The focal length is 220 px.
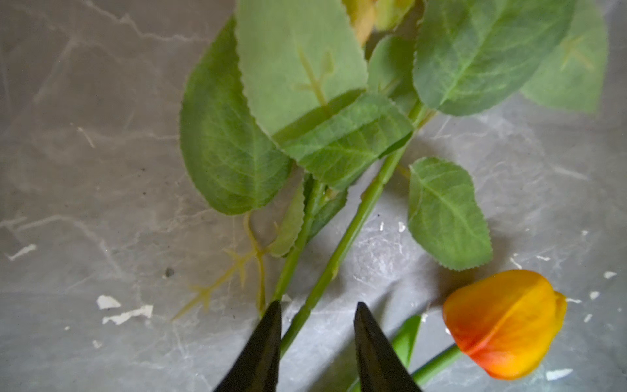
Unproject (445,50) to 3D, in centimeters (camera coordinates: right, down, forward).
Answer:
(4.2, -4.2, 7.0)

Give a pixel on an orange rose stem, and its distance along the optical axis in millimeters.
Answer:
(353, 225), 103 millimeters

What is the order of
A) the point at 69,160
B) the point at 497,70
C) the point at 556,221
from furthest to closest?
the point at 556,221
the point at 69,160
the point at 497,70

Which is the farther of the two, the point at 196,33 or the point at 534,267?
the point at 534,267

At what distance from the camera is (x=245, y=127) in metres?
0.07

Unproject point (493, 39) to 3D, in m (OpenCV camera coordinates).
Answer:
(0.054, -0.043, 0.066)

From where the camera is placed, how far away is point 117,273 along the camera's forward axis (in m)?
0.10

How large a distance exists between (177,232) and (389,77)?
0.11m

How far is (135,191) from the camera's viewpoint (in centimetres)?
9.4

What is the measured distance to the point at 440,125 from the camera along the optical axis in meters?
0.10

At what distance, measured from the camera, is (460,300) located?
99mm

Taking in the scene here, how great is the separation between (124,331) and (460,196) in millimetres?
157

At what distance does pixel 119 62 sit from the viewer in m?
0.09

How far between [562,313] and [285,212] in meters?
0.12

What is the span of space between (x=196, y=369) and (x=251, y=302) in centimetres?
4.5

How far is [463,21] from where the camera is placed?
66 millimetres

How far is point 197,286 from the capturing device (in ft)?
0.34

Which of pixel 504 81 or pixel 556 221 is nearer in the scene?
pixel 504 81
